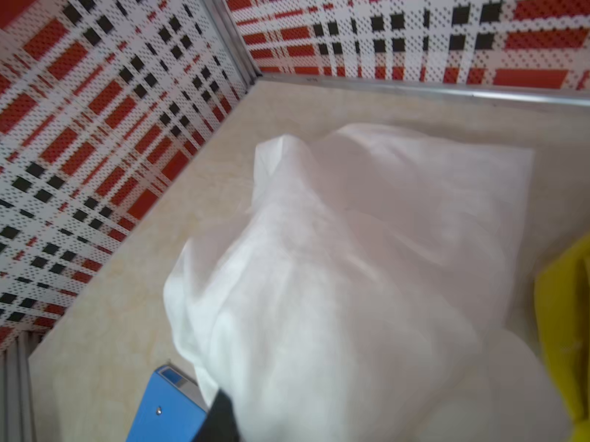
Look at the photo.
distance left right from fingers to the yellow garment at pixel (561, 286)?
right: 23.1 centimeters
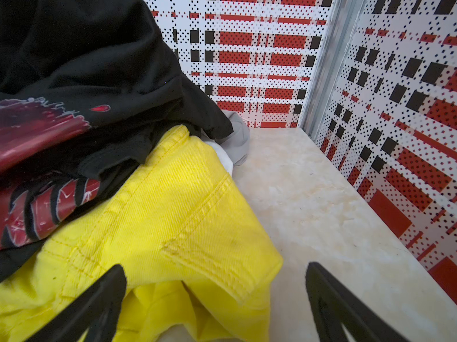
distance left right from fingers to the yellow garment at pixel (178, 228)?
left: 2.3 centimeters
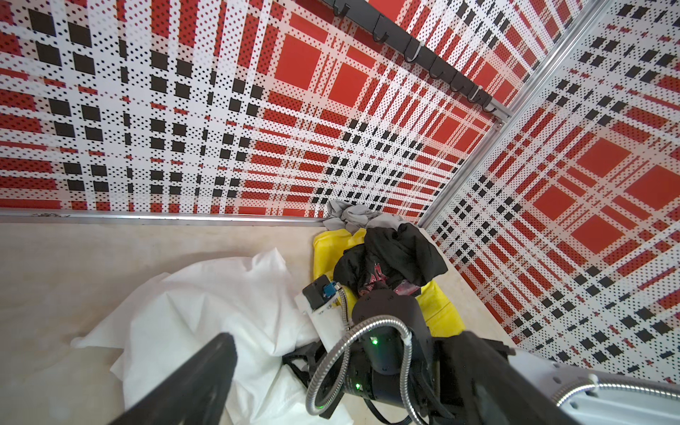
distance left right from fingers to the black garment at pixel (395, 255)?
right: 11.2 centimeters
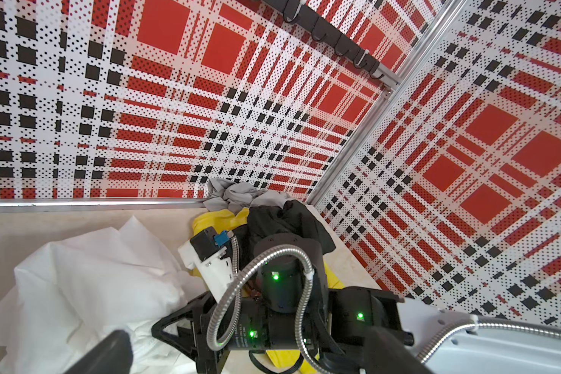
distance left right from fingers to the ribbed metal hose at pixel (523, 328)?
right: 25.6 centimeters
